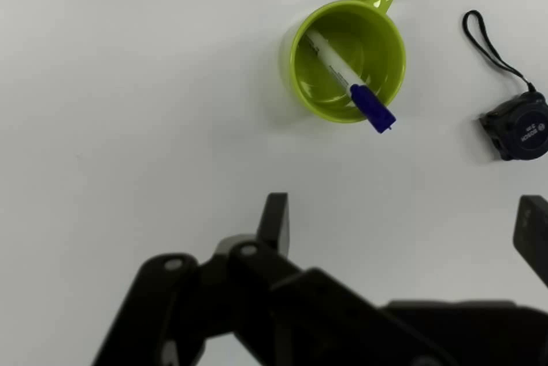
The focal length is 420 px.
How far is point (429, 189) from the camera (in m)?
0.441
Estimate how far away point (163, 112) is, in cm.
37.5
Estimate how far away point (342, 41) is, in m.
0.386
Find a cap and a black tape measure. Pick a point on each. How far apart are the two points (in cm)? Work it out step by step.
Cap: at (372, 108), depth: about 29.5 cm
Black tape measure: at (528, 127), depth: about 41.1 cm
Difference across the image: about 16.4 cm
Depth difference = 41.1 - 29.5 = 11.6 cm
Total distance = sqrt(difference across the image^2 + depth difference^2) = sqrt(16.4^2 + 11.6^2) = 20.1 cm
